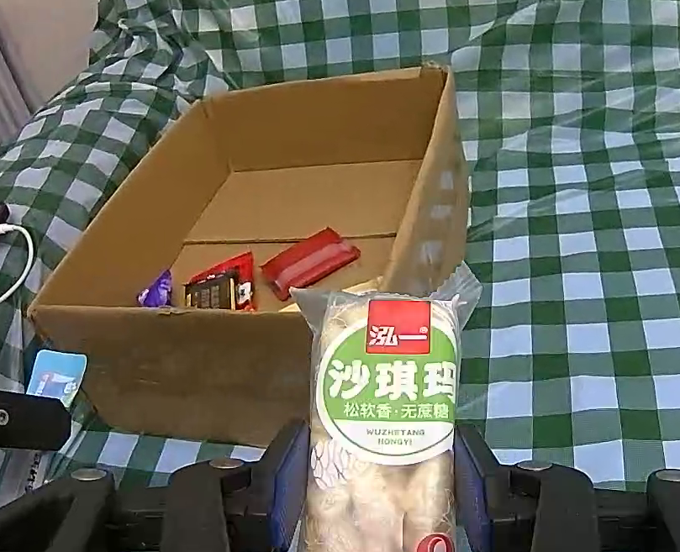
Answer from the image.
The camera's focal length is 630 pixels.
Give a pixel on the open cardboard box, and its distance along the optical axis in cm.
(187, 365), 42 centimetres
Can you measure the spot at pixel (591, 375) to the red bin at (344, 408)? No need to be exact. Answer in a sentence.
I don't see any red bin in this image.
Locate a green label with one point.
(384, 399)
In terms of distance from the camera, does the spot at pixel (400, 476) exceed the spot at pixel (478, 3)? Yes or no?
no
